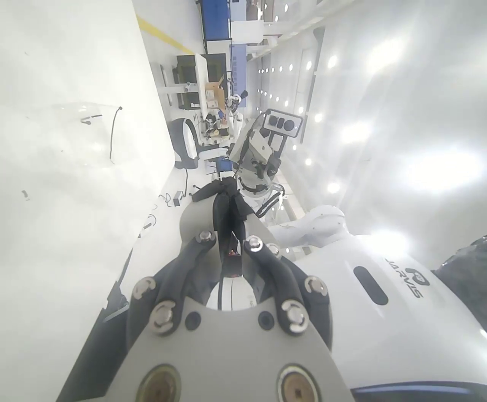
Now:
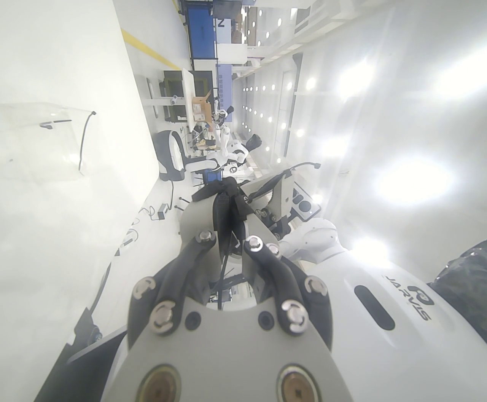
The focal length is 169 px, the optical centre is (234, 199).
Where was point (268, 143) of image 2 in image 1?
hidden
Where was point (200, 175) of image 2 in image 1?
[213, 163]
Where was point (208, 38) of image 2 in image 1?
[222, 17]
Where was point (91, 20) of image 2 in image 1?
[113, 18]
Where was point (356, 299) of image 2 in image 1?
[355, 278]
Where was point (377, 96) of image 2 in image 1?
[409, 74]
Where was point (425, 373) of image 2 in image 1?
[410, 341]
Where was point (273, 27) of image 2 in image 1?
[292, 0]
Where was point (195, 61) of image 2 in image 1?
[208, 42]
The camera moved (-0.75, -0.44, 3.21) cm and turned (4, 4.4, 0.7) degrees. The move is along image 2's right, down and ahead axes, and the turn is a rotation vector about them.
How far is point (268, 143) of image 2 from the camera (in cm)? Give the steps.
Match in image 1: hidden, so can't triangulate
Depth ~ 662.7 cm
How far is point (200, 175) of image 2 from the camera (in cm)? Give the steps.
Match in image 1: (213, 163)
Lens distortion: small
Without the rotation = (213, 163) rotated by (-4, -4.4, -0.7) degrees = (200, 175)
Disparity in x = 200 - 200 = 0 px, too small to triangulate
Depth ~ 452.5 cm
